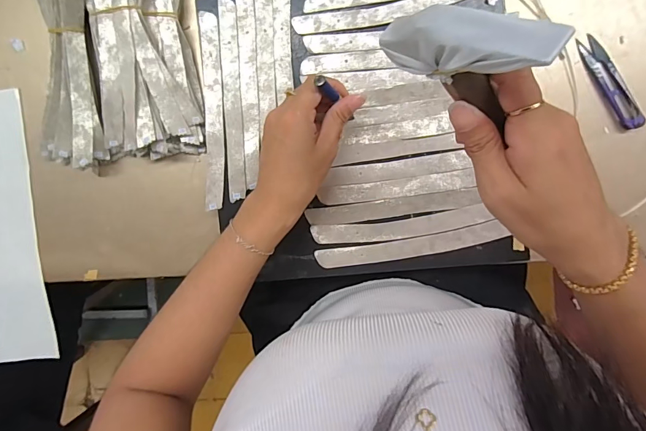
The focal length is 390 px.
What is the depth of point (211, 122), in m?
0.40
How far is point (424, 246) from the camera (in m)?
0.38
